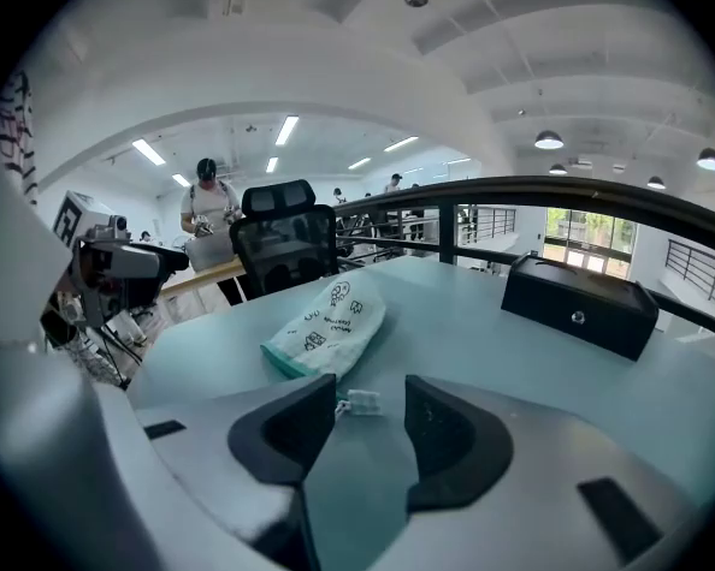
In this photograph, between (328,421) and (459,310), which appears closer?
(328,421)

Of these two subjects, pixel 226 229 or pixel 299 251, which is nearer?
pixel 299 251

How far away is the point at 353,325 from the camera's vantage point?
0.241 m

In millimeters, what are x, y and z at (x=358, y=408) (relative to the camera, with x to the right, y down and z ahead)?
(0, 120, 158)

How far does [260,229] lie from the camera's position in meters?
0.825

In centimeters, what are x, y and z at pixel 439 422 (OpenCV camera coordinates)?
(3.8, 6.5, 6.9)

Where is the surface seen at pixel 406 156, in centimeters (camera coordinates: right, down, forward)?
(148.7, -405.3, 489.3)

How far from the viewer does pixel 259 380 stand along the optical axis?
0.204 meters

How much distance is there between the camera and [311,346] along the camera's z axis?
0.753 ft

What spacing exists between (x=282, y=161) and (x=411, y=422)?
237.89 inches

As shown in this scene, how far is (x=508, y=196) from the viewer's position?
0.371 m

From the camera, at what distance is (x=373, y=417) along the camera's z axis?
0.149 meters

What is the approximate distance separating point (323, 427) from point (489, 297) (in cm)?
36.3

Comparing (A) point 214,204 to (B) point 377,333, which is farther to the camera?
(A) point 214,204

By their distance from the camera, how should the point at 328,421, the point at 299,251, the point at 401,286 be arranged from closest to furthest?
the point at 328,421
the point at 401,286
the point at 299,251

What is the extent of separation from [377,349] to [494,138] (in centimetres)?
607.9

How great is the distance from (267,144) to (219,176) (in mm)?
1825

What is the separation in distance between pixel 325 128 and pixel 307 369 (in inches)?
199.61

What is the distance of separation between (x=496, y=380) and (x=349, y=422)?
0.161 m

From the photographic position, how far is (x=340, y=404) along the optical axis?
16.3 centimetres

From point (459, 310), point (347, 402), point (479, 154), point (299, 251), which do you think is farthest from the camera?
point (479, 154)

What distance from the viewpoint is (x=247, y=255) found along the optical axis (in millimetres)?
819

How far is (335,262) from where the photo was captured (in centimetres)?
97.4
